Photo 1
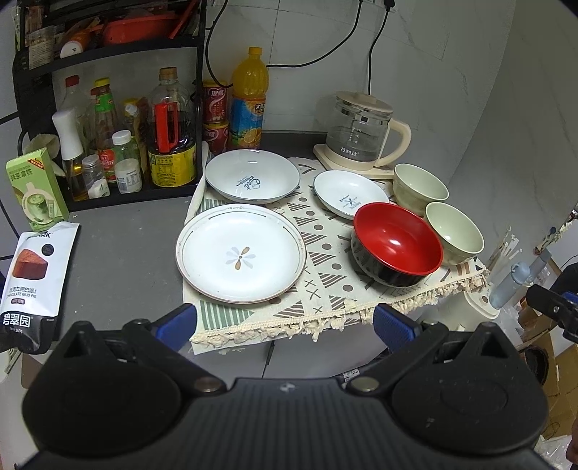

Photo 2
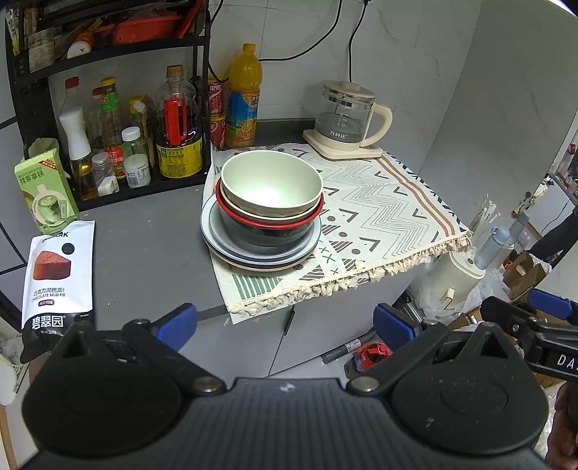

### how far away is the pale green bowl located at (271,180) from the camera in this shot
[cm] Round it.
approximately 45 cm

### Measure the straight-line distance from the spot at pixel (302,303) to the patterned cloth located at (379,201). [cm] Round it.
approximately 29 cm

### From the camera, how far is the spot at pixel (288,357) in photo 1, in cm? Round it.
approximately 55 cm

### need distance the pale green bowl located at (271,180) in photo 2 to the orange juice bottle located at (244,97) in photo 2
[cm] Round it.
approximately 28 cm

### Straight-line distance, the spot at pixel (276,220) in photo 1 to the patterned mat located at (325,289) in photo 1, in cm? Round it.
approximately 15 cm

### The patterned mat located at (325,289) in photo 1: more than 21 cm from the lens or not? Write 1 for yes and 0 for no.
1

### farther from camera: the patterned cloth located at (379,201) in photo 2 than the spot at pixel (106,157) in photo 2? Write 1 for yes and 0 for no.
1

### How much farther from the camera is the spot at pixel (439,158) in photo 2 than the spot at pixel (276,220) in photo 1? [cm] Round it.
70 cm

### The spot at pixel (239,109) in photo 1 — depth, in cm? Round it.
approximately 54 cm

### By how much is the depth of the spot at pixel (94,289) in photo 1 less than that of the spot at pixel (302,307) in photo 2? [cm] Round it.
20 cm

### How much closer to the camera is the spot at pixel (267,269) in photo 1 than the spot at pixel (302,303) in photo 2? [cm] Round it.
11 cm

